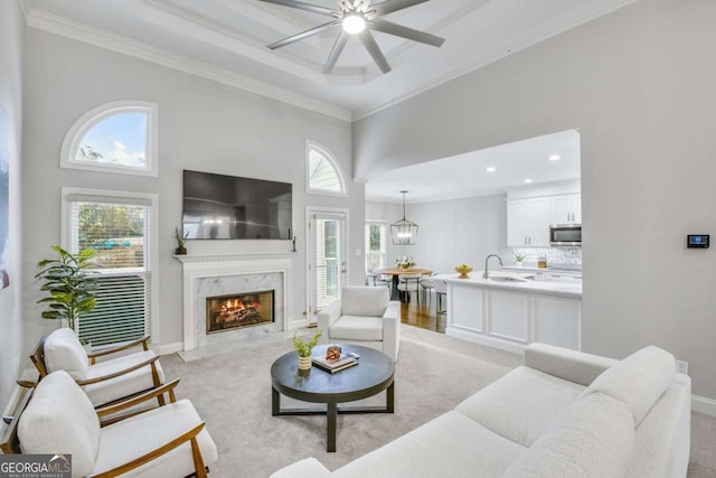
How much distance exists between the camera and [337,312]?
13.3 ft

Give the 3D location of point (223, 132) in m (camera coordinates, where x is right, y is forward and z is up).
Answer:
(-1.96, 4.72, 1.55)

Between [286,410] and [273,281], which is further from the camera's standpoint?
[273,281]

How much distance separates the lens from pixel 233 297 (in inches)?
189

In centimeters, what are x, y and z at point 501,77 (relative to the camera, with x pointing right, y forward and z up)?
(180, 406, 201)

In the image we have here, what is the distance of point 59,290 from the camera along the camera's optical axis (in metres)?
3.12

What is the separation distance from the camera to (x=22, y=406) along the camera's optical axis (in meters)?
1.38

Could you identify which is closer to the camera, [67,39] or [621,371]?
[621,371]

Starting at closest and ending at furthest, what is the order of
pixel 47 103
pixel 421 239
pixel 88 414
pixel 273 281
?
pixel 88 414, pixel 47 103, pixel 273 281, pixel 421 239

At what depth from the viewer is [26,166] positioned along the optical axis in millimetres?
3348

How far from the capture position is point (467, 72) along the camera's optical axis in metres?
4.39

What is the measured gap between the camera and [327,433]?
2299mm

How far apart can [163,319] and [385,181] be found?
15.4ft

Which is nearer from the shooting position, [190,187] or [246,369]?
[246,369]

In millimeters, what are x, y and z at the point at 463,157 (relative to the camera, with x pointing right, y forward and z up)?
(1533, 4711, 1184)

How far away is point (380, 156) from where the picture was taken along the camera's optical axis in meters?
5.70

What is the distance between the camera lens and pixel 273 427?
254 centimetres

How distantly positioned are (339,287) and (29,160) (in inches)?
174

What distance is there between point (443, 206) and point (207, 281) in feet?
24.8

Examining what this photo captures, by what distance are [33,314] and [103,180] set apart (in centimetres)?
156

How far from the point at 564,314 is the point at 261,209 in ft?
14.3

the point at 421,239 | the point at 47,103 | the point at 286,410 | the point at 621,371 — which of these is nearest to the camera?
the point at 621,371

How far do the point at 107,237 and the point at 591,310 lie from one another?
17.8 feet
